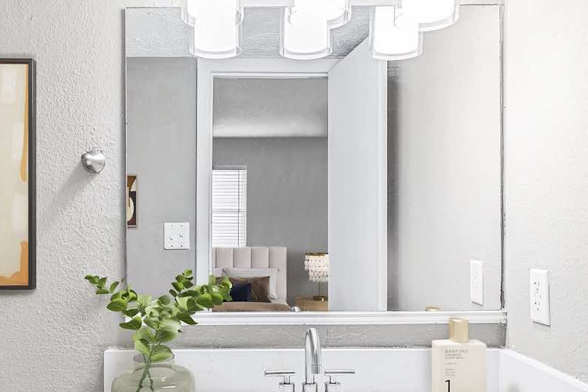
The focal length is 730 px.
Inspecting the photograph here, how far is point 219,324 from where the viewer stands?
1.69 m

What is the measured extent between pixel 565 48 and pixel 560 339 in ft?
1.82

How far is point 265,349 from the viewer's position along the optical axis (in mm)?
1677

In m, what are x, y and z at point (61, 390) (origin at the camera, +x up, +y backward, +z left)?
(-0.45, -1.65, 0.54)

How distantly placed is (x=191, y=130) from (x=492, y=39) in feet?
2.39

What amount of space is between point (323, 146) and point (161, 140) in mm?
372

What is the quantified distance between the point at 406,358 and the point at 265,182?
0.52 metres

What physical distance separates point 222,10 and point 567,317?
36.5 inches

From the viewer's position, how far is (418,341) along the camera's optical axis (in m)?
1.72

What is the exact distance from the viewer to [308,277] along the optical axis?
5.54 feet

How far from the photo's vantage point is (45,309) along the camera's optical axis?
1651mm

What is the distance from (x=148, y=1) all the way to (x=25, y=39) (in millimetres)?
298

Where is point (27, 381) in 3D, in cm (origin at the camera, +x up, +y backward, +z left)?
(-43, -164, 62)

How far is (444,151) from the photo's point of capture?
170 centimetres

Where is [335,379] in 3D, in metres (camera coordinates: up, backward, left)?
(-0.42, -1.66, -0.09)

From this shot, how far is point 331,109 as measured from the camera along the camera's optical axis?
1.68 m

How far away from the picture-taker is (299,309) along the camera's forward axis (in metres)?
1.70

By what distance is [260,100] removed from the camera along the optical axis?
1673mm
